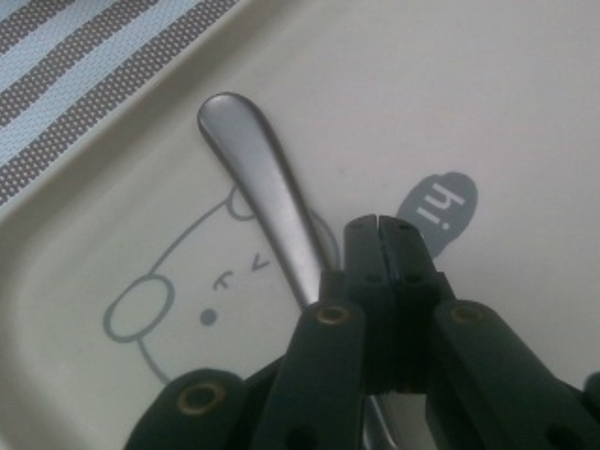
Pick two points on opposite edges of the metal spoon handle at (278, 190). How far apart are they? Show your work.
Real size ≈ 1.5 cm
Edges: (250, 207), (294, 182)
Size in the image = √((294 - 250)² + (207 - 182)²) = 51 px
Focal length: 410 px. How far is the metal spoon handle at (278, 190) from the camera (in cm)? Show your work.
Depth = focal length × real size / size in the image = 410 × 1.5 / 51 = 12.1 cm
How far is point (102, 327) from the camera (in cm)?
11.1
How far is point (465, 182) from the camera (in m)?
0.12
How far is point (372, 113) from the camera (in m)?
0.12
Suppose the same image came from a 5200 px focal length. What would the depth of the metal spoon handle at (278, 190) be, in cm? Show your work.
Depth = focal length × real size / size in the image = 5200 × 1.5 / 51 = 152.9 cm
